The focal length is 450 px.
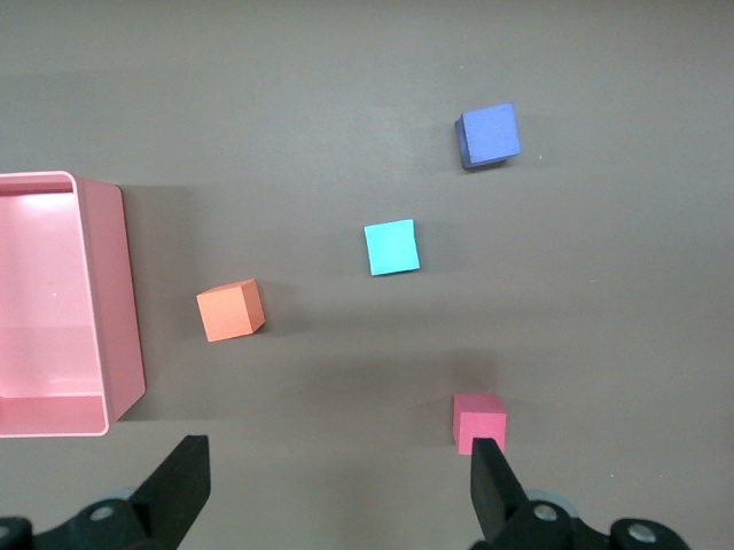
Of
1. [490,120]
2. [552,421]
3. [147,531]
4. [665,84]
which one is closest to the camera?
[147,531]

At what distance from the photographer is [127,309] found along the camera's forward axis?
60.1 cm

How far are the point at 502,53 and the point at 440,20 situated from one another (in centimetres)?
8.7

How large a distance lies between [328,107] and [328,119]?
0.051ft

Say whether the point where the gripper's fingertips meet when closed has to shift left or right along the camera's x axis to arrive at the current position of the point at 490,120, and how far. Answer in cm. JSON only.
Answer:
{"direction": "right", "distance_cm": 14.7}

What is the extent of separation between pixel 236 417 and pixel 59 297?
30.3 centimetres

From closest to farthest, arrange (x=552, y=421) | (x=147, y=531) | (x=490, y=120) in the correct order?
1. (x=147, y=531)
2. (x=490, y=120)
3. (x=552, y=421)

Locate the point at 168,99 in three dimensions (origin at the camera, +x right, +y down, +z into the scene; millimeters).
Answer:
(-266, -237, 578)

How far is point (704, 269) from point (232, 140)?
0.65m

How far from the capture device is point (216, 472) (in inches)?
25.96

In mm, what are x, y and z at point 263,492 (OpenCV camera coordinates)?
(-161, 318, 661)

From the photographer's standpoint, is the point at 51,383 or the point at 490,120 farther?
the point at 51,383

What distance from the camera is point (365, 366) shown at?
623mm

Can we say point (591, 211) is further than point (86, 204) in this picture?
Yes

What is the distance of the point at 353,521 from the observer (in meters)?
0.66

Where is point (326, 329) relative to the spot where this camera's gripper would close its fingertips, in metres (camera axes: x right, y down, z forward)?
(-0.051, 0.006, 0.453)

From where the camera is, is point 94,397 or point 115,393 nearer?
point 115,393

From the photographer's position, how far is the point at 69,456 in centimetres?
66.7

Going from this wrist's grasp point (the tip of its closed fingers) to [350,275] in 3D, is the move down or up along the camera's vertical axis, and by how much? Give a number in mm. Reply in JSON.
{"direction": "up", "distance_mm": 68}

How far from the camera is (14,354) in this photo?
639 millimetres

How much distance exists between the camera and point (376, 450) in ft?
2.10

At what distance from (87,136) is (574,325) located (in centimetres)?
70.3

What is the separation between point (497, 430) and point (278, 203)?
0.41 meters

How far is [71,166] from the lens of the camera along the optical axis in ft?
1.96

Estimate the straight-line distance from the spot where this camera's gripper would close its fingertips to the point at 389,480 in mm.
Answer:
538

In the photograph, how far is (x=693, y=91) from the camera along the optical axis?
54.6 cm

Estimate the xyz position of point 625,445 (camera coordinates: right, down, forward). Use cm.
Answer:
(36.0, 23.4, 62.3)
